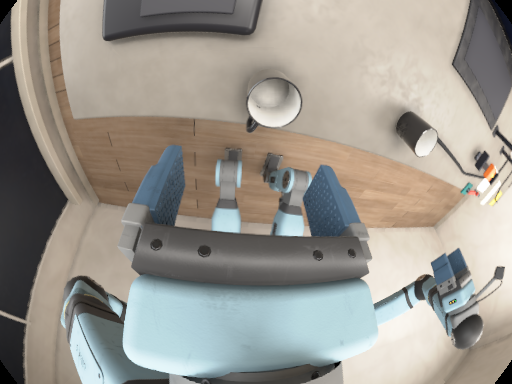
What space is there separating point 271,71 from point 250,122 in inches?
4.20

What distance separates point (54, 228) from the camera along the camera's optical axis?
90.9 centimetres

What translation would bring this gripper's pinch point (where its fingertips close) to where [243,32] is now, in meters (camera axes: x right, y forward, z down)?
(-0.016, 0.087, -0.244)

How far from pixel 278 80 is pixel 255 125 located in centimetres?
10.8

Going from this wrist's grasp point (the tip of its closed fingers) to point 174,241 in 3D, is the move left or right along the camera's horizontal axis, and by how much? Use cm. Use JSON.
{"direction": "left", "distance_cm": 2.5}

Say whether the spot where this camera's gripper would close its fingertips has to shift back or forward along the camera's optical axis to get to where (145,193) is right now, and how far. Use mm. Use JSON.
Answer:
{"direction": "back", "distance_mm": 53}

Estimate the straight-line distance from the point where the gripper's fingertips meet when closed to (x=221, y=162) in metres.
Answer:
0.721

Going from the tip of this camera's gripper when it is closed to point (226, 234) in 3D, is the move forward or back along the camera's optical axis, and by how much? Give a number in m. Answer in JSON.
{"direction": "back", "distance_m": 0.064}

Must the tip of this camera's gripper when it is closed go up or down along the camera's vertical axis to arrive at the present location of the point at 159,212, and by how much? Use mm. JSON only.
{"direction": "down", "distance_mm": 22}

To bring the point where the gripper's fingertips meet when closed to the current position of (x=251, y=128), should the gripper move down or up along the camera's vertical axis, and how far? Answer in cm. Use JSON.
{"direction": "up", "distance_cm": 9.7}

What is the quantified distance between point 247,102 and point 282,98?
0.113 metres

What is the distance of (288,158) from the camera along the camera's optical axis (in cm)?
137.8

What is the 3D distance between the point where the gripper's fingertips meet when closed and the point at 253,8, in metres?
0.276

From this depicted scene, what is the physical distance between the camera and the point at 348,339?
44mm

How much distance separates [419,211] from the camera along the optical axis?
2113 millimetres

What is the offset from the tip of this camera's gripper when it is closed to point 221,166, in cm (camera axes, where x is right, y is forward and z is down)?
(-15.0, 68.2, -10.2)

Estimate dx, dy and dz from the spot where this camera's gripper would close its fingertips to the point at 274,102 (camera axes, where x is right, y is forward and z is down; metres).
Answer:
(0.042, 0.210, -0.168)

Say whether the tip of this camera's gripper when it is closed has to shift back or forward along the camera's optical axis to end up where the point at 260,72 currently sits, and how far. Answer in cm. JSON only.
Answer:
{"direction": "forward", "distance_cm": 14.8}

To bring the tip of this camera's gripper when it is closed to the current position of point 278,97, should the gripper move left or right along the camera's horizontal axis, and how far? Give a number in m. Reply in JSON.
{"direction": "right", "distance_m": 0.049}

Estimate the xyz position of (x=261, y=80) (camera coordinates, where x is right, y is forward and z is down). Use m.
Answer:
(0.008, 0.233, -0.161)
